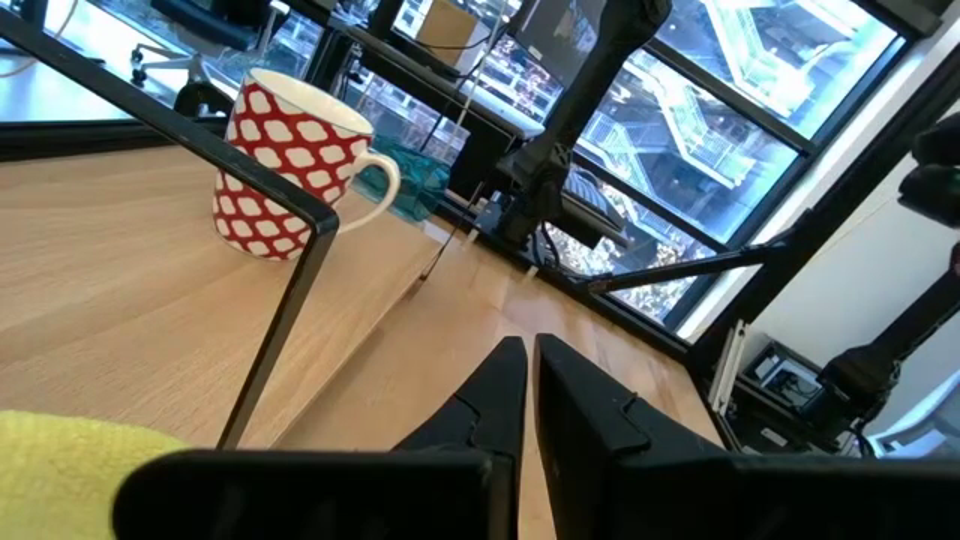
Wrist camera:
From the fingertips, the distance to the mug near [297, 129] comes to 21.8 centimetres.
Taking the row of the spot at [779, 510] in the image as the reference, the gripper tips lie above it.
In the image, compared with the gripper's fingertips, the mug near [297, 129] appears higher.
